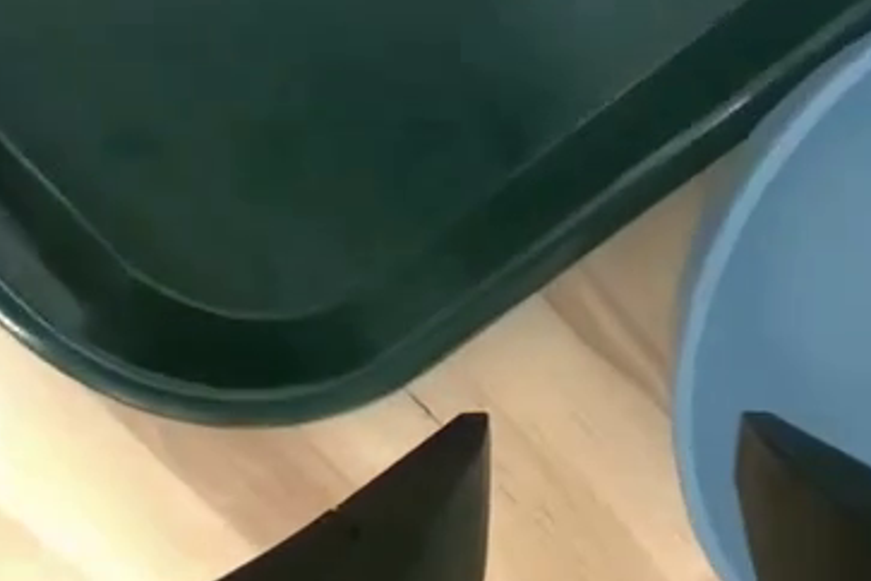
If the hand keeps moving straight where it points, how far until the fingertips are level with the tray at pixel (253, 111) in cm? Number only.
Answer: 9.2
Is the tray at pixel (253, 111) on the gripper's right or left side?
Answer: left
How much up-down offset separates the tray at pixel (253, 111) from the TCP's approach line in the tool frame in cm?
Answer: up: 3.5
